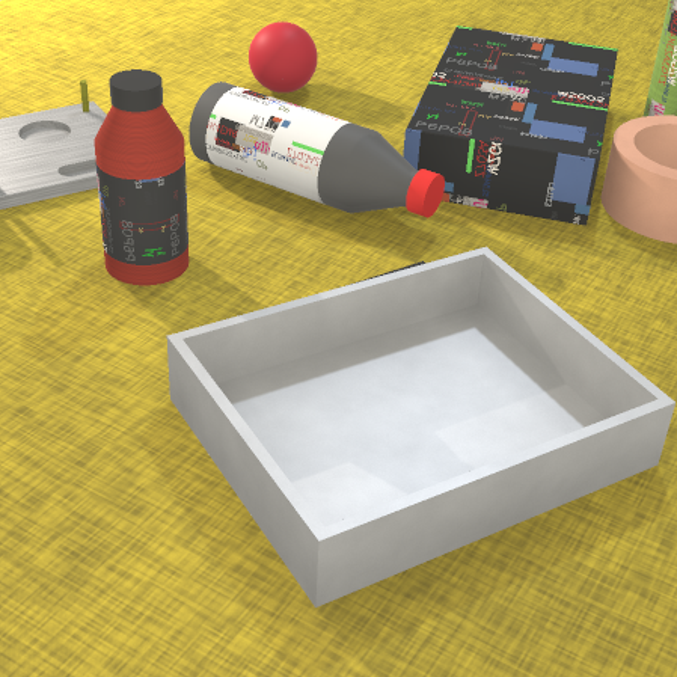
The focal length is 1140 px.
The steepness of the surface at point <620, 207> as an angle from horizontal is 90°.
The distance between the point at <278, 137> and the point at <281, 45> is 164 mm.
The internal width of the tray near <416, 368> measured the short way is 153 mm.
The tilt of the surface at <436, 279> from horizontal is 90°.
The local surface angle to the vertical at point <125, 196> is 0°.
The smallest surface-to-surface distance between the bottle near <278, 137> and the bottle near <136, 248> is 85 mm.
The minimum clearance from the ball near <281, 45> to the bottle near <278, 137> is 78 mm.
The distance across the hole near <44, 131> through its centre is 38 mm.
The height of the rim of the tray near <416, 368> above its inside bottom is 37 mm.
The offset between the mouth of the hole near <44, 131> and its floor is 5 mm.
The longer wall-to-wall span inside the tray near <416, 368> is 194 mm.
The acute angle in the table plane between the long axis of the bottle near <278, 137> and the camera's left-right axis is 32°.
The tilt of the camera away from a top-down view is 54°.
